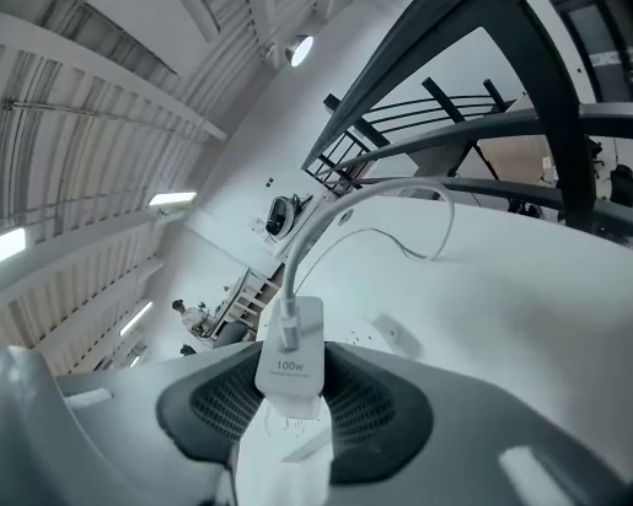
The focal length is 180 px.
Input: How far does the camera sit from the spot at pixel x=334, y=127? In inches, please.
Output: 25 in
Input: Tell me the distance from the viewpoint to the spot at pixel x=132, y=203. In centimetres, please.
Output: 200 cm
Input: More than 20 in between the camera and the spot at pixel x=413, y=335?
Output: no
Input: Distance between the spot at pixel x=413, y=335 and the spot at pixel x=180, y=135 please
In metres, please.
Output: 3.57 m
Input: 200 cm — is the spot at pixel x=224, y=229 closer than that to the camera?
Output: no
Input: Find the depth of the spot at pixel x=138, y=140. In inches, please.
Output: 57 in
